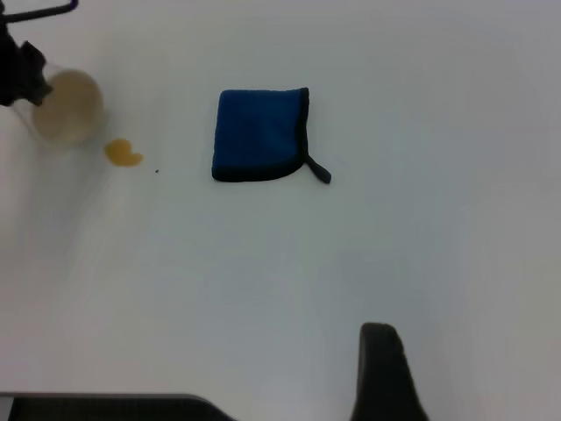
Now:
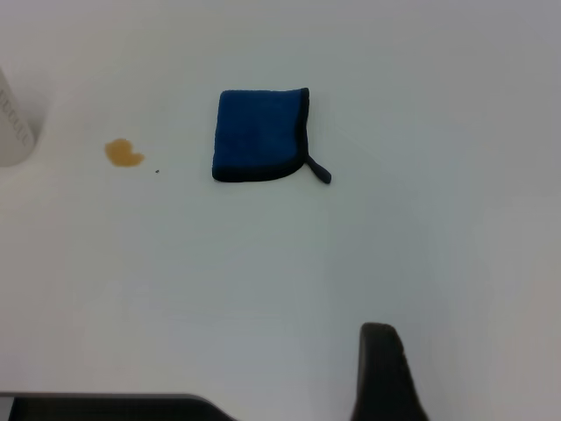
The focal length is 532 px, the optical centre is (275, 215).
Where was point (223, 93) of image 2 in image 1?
[222, 93]
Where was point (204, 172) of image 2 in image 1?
[204, 172]
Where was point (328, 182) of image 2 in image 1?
[327, 182]
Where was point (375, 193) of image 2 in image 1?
[375, 192]
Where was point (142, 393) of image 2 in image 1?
[142, 393]
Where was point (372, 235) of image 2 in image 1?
[371, 234]
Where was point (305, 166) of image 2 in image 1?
[305, 165]
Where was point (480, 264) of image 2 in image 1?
[480, 263]
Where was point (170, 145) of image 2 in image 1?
[169, 145]
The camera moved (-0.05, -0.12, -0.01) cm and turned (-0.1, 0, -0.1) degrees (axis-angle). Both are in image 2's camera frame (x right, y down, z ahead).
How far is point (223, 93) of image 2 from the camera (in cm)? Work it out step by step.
In image 1: (222, 93)
Lens distortion: small
With the camera's turn undone = (222, 93) rotated by (0.1, 0, 0.1) degrees = (222, 92)
Shift in x = 222 - 223 = -1 px, too small to triangulate
Estimated depth ~ 64.0 cm
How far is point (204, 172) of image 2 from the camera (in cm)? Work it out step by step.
In image 1: (204, 172)
Lens distortion: small
With the camera's turn undone = (204, 172) rotated by (0.1, 0, 0.1) degrees = (204, 171)
Shift in y = 171 - 172 = -1 px, too small to triangulate
Estimated depth ~ 59.7 cm
